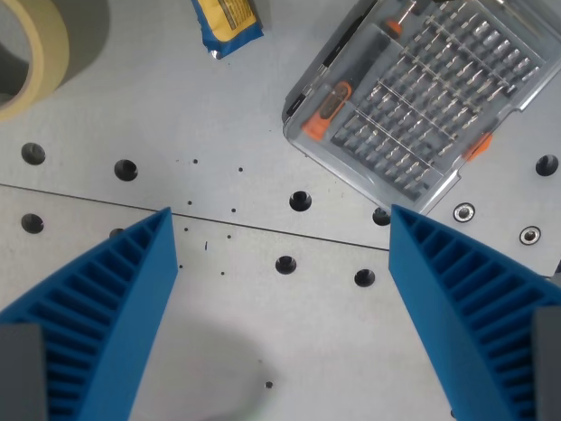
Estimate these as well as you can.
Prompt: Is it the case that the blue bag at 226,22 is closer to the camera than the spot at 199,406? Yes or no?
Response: Yes

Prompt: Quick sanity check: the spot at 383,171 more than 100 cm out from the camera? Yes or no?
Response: No

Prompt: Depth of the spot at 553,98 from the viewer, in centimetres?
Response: Approximately 40.9 cm

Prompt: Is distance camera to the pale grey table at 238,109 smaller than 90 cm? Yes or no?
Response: Yes

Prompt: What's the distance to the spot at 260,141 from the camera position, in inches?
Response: Approximately 16.6 in

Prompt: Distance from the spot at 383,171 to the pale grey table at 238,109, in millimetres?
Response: Approximately 120 mm

